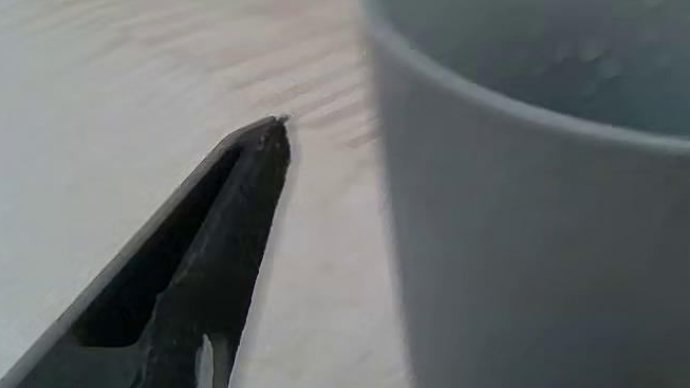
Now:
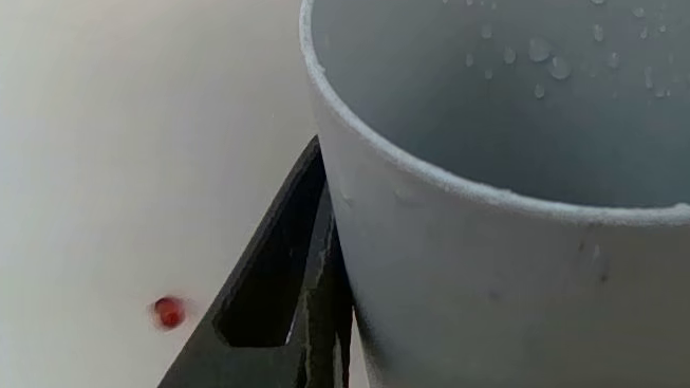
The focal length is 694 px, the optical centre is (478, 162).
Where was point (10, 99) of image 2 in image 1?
out of view
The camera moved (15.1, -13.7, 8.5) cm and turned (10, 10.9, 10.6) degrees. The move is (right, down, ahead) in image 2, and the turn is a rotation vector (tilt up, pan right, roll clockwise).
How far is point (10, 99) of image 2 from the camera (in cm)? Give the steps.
In image 1: out of view, so can't triangulate
Estimated depth ≈ 13.1 cm
